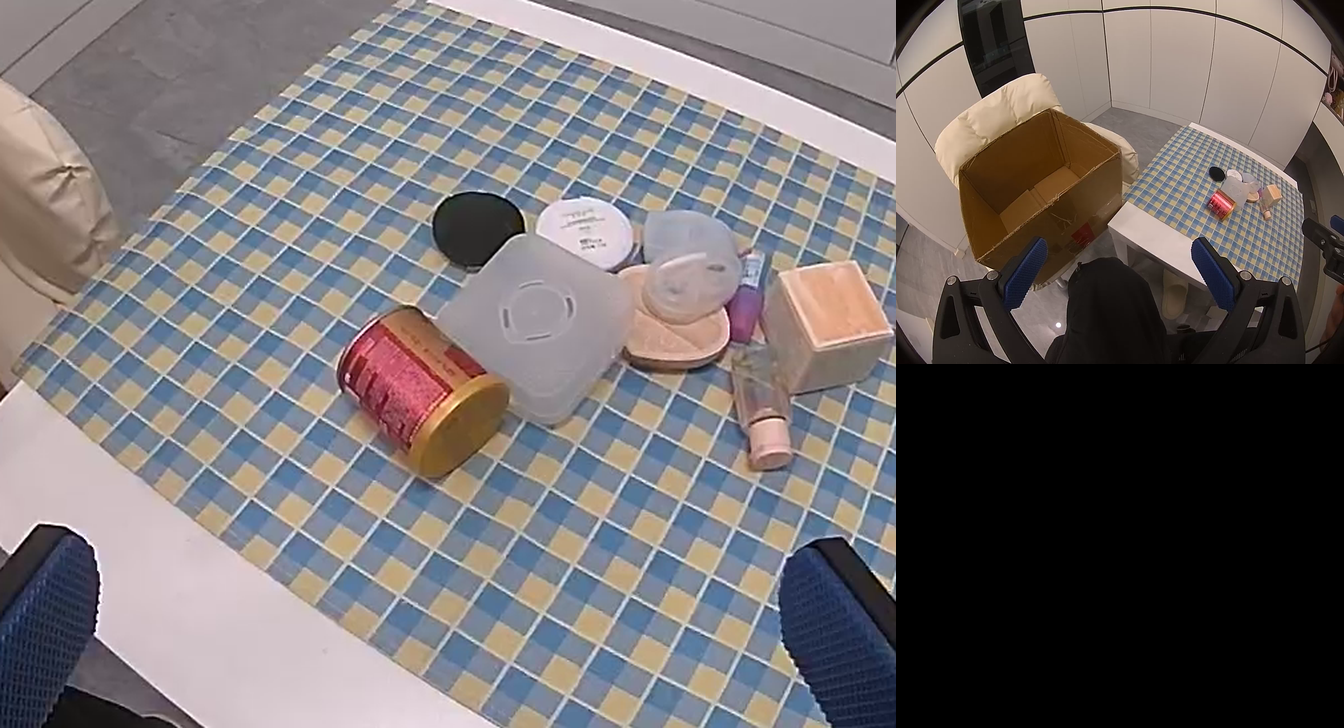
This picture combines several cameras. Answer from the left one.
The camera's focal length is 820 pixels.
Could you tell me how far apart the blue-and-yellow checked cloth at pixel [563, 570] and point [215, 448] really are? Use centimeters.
The distance of the blue-and-yellow checked cloth at pixel [563, 570] from point [215, 448] is about 18 centimeters.
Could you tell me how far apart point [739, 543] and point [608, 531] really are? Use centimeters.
The distance of point [739, 543] from point [608, 531] is about 6 centimeters.
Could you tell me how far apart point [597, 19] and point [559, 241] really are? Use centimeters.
The distance of point [597, 19] from point [559, 241] is about 107 centimeters.
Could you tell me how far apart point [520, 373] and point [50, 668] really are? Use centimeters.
The distance of point [520, 373] from point [50, 668] is about 31 centimeters.
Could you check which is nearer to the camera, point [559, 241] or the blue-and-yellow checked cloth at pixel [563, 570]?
Of point [559, 241] and the blue-and-yellow checked cloth at pixel [563, 570], the one in front from the camera's view is the blue-and-yellow checked cloth at pixel [563, 570].
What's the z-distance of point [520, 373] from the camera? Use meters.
Point [520, 373] is at a depth of 0.39 meters.
